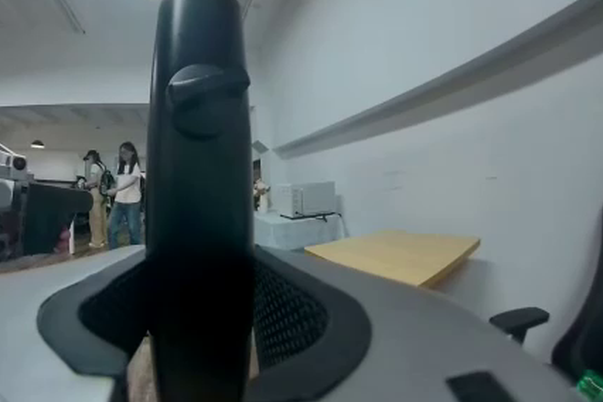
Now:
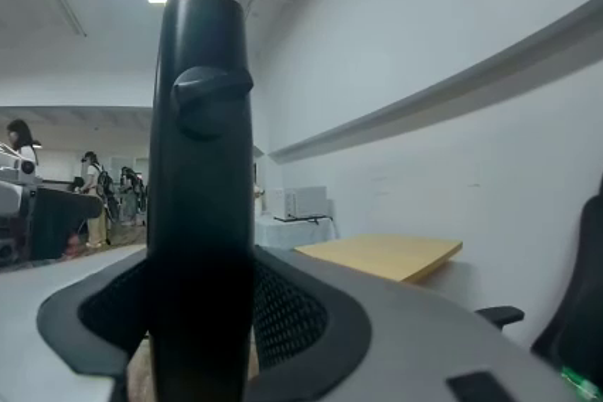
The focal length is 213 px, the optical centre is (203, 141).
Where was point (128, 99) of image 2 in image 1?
[129, 96]
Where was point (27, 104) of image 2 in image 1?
[27, 103]
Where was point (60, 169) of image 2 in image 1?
[62, 168]
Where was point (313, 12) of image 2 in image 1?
[317, 1]
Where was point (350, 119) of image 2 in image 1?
[358, 111]
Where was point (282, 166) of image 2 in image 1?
[287, 161]
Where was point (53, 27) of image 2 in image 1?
[50, 25]
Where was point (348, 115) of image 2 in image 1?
[357, 107]
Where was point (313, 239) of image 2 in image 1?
[321, 238]
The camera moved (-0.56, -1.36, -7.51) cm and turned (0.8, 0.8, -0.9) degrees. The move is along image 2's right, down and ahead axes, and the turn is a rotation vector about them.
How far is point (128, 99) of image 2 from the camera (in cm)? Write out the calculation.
Same point in image 1: (129, 96)
Lens distortion: small
With the camera's turn undone = (129, 96) rotated by (-0.8, -0.8, 0.9) degrees = (127, 98)
Shift in x = 127 - 128 = -1 px, too small to triangulate
Depth ~ 322.2 cm
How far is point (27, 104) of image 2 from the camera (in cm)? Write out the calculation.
Same point in image 1: (27, 103)
Lens distortion: too large to triangulate
Depth ~ 294.5 cm
